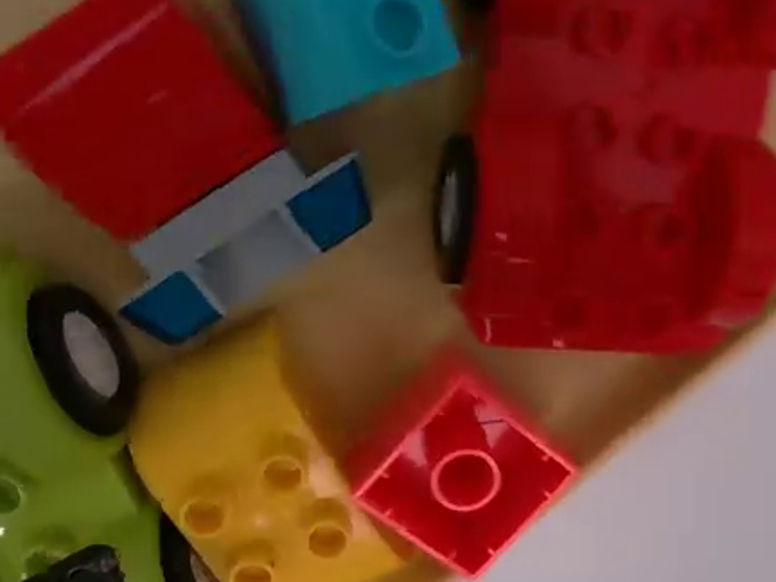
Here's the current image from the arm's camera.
Question: For a person standing opposite the camera and facing it, which side of the car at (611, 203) is the red block at (119, 103) on from their point of view, right or left?
Answer: Right.

Question: Does the car fall inside the left half of the frame?
Answer: No.

